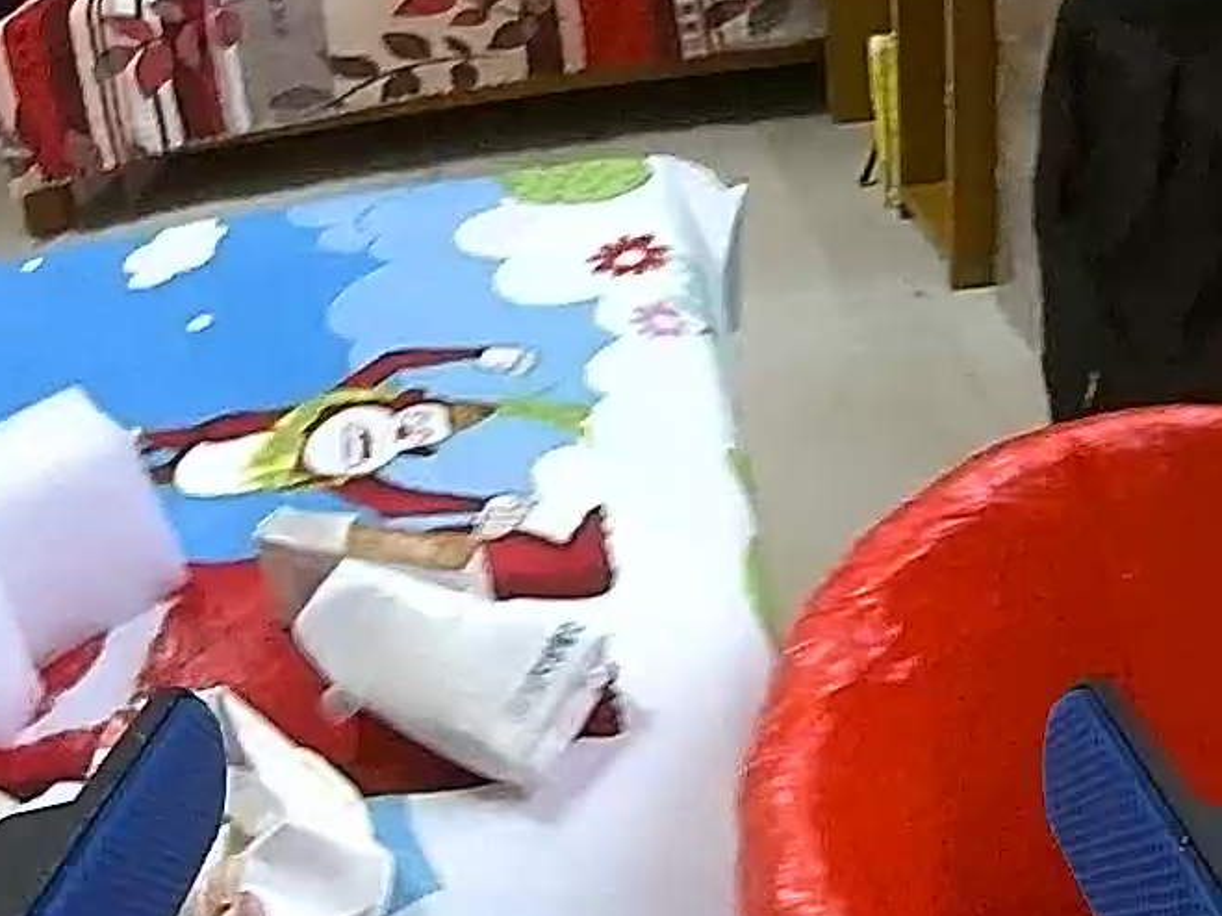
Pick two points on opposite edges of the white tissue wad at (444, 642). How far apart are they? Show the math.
Real size ~ 7.3 cm
Edges: (331, 577), (585, 724)
Size in the image = sqrt((585 - 331)**2 + (724 - 577)**2) = 293 px
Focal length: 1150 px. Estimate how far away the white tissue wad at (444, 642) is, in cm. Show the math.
Depth = focal length * real size / size in the image = 1150 * 7.3 / 293 = 28.7 cm
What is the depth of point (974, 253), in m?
1.661
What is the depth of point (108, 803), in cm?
8.6
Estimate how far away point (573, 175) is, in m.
0.608
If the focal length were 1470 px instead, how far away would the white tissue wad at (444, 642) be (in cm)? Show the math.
Depth = focal length * real size / size in the image = 1470 * 7.3 / 293 = 36.6 cm
